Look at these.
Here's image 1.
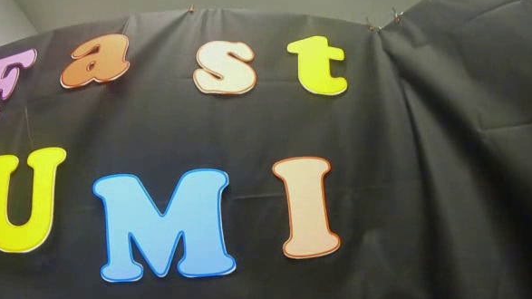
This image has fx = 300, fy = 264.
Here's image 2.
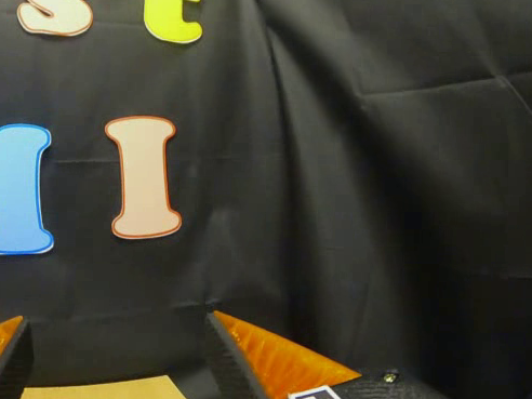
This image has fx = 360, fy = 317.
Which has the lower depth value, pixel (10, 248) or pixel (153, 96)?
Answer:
Pixel (10, 248)
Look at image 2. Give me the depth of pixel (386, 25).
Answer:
About 64 cm
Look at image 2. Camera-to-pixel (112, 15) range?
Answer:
About 69 cm
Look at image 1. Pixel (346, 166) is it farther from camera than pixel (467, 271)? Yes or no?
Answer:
Yes
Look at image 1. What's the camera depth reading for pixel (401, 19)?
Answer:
About 95 cm
